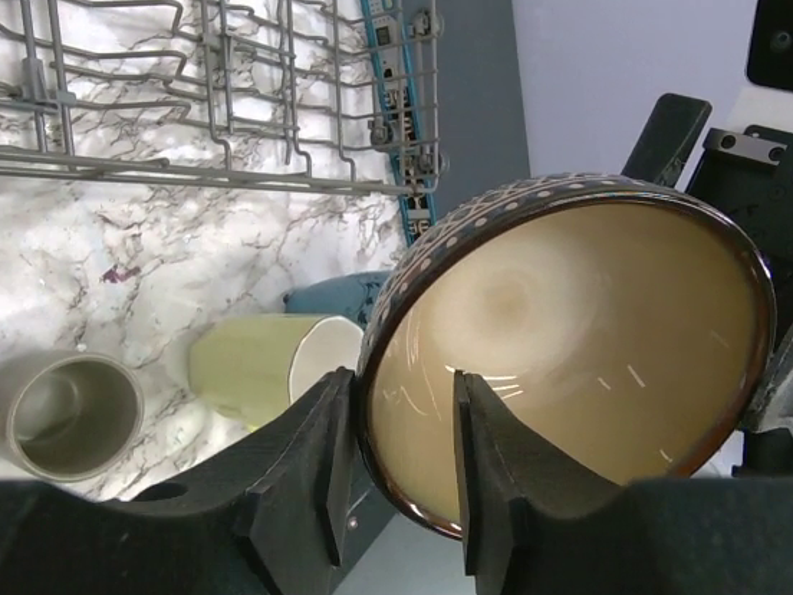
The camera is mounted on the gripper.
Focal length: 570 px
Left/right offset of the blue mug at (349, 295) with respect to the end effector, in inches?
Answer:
2.2 inches left
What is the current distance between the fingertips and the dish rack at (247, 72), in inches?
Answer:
14.7 inches
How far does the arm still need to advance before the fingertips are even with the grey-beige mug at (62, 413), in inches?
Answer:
3.2 inches
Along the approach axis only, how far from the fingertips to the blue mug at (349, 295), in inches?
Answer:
8.2 inches
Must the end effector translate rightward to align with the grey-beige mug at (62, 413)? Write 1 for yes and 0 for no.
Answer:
0
